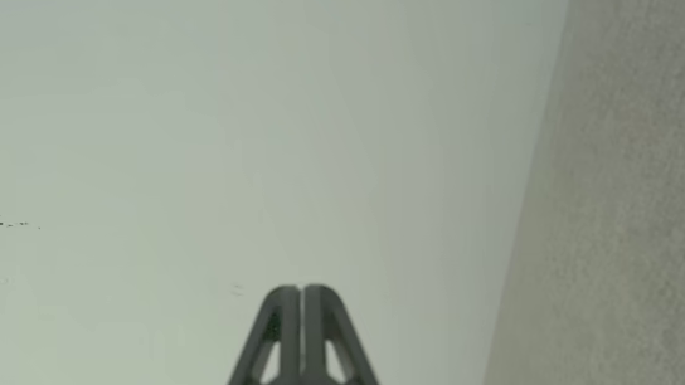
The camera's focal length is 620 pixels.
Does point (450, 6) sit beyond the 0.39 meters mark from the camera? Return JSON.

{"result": true}

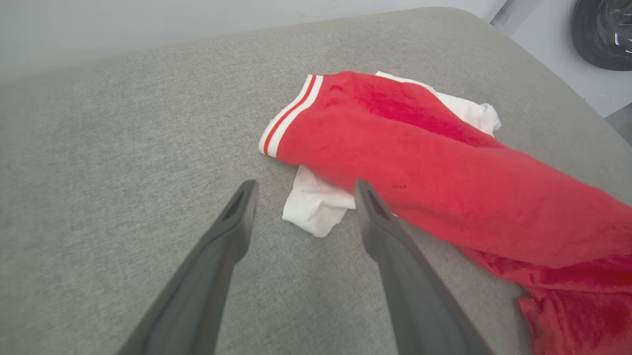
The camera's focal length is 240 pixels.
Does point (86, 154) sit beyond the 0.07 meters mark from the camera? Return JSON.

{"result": true}

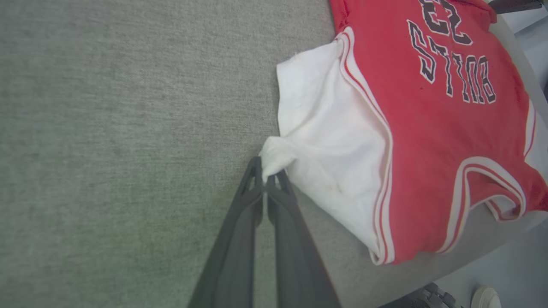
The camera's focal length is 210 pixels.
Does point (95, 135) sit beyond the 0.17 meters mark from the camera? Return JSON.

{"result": false}

